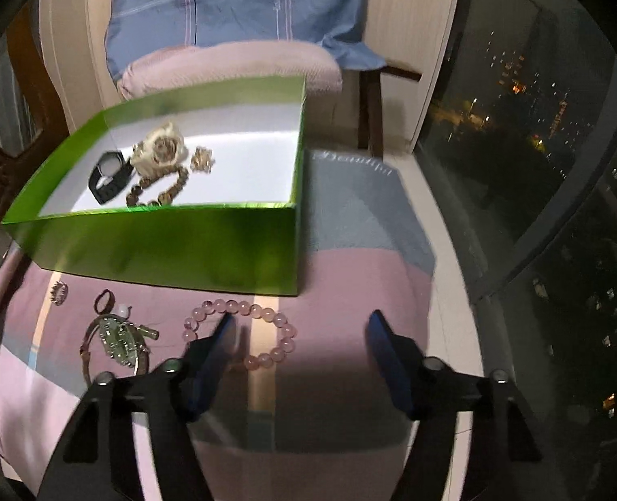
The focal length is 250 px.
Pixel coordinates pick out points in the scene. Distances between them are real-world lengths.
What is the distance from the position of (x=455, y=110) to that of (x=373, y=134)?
1.257ft

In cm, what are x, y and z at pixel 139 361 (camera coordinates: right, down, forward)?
(-10.0, 6.6, 11.2)

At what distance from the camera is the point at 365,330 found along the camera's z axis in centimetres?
13.4

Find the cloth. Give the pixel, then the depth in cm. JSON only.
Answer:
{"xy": [347, 281], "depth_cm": 15.3}

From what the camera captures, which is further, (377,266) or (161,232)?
(377,266)

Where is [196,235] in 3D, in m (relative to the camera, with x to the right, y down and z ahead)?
(-0.048, -0.007, 0.100)

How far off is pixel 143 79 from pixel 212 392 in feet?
1.359

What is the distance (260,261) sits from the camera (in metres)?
0.116

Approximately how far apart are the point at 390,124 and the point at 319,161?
0.952 metres

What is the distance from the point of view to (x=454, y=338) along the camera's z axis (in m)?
0.566

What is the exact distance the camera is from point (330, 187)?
20.3 cm

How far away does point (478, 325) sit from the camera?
0.577 metres

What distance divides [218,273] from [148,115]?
0.812ft

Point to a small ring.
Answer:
(59, 291)

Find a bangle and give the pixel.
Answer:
(85, 354)

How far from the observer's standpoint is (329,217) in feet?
0.599

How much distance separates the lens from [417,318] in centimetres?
15.2

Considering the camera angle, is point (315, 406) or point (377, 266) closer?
point (315, 406)

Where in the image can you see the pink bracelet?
(267, 313)

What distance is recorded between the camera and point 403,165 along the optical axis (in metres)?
1.008

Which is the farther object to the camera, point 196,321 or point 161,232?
point 196,321

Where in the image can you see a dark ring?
(105, 301)
